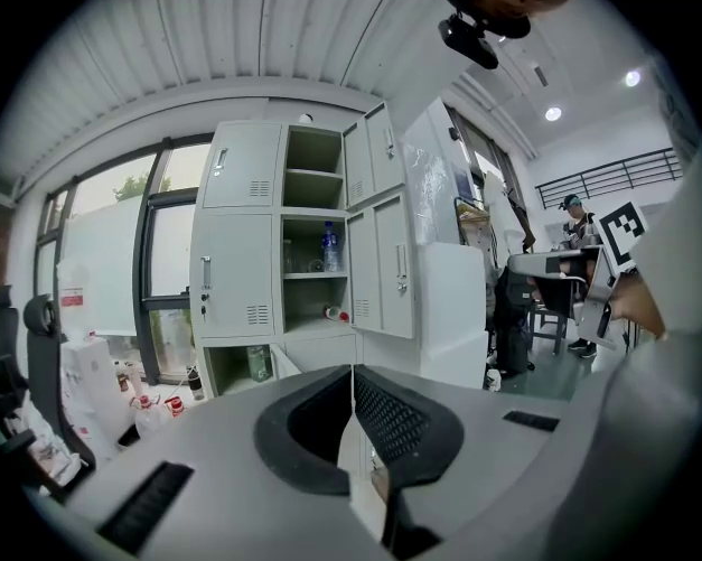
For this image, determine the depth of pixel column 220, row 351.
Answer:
58.0cm
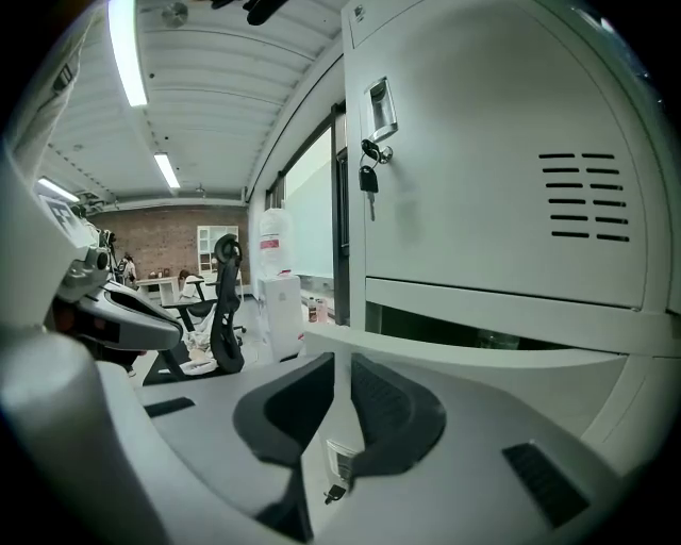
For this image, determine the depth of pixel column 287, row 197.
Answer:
253.0cm
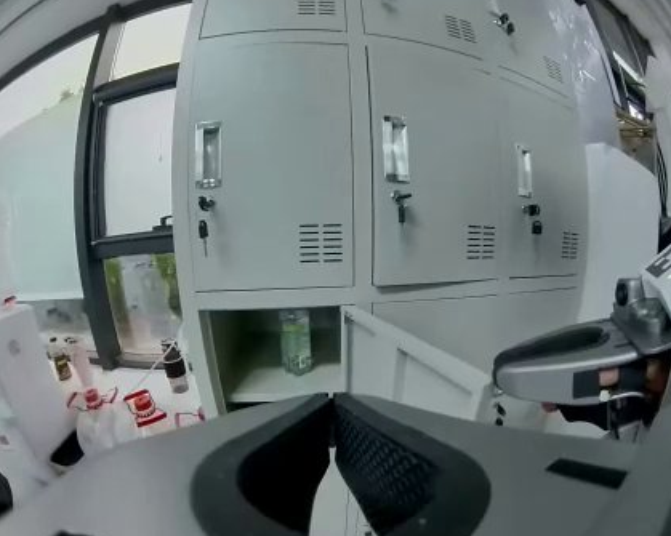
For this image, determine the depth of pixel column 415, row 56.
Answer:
35.1cm
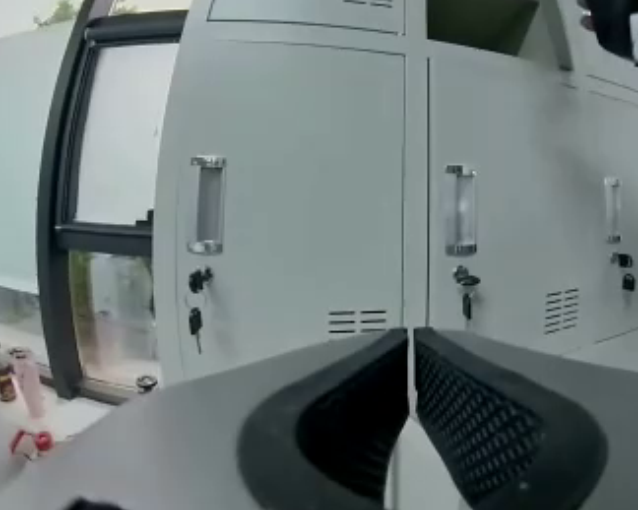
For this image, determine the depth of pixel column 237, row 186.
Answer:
34.0cm
